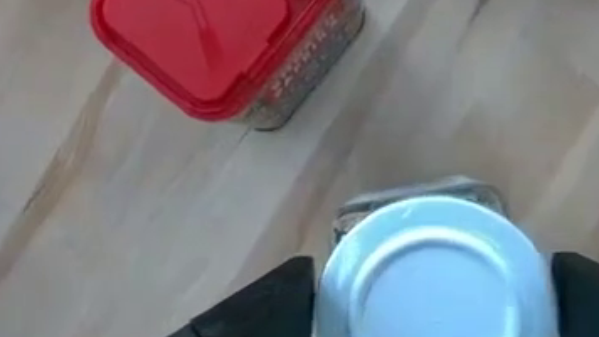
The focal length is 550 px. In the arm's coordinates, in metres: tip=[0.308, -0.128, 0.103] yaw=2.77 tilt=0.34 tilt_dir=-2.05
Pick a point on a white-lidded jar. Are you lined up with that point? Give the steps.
White-lidded jar: pixel (438, 312)
Spot straight below the gripper: (425, 278)
Offset right in the image ≈ 0.000 m
Offset up in the image ≈ -0.003 m
Image right, in the arm's axes = (cos(yaw), sin(yaw)) = (cos(2.77), sin(2.77)) = (-0.932, 0.363)
Image up, in the arm's axes = (-sin(yaw), cos(yaw)) = (-0.363, -0.932)
Move = offset right × image right + offset up × image up = 0.000 × (-0.932, 0.363) + (-0.003) × (-0.363, -0.932) = (0.001, 0.003) m
Target = tip + move = (0.308, -0.128) + (0.001, 0.003) = (0.309, -0.125) m
Length of the move = √(0.001² + 0.003²) = 0.003 m
Lined up (within 0.02 m)? 0.003 < 0.02, so yes
